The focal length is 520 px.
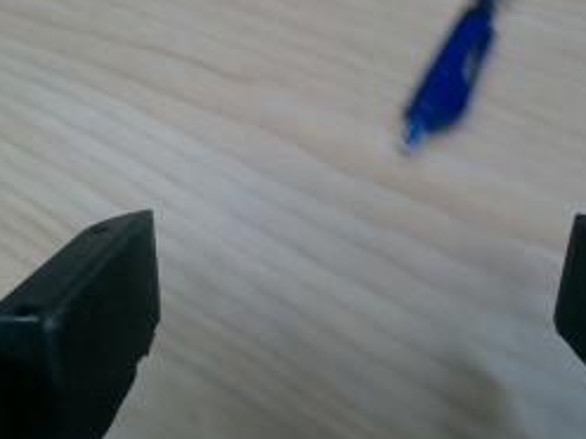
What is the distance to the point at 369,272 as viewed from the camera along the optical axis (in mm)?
129

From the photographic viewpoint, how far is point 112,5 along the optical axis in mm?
184

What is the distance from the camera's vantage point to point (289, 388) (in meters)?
0.115

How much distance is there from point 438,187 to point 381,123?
0.088 ft

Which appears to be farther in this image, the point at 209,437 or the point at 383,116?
the point at 383,116

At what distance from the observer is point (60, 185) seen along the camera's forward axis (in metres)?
0.144

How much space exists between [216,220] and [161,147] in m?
0.031

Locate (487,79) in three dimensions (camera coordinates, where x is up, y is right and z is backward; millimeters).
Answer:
(45, 62, -162)

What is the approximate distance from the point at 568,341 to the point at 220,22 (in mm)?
146

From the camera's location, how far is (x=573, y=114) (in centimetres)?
15.4

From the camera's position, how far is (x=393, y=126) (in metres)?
0.153

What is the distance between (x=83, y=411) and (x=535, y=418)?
0.092 meters

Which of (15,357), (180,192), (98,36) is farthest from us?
(98,36)

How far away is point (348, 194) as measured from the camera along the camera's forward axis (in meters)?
0.141

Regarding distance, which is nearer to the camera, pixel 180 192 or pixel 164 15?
pixel 180 192

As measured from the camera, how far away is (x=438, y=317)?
0.402ft

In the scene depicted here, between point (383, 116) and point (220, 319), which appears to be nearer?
point (220, 319)

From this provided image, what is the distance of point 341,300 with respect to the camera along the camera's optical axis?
0.125m

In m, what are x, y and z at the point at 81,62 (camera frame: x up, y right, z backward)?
(0.052, -0.069, -0.169)

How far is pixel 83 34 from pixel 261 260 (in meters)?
0.107

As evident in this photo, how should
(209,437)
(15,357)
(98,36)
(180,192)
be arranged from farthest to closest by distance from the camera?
1. (98,36)
2. (180,192)
3. (209,437)
4. (15,357)

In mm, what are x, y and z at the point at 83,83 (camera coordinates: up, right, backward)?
(43, -66, -164)

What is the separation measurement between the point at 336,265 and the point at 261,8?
10.3 cm
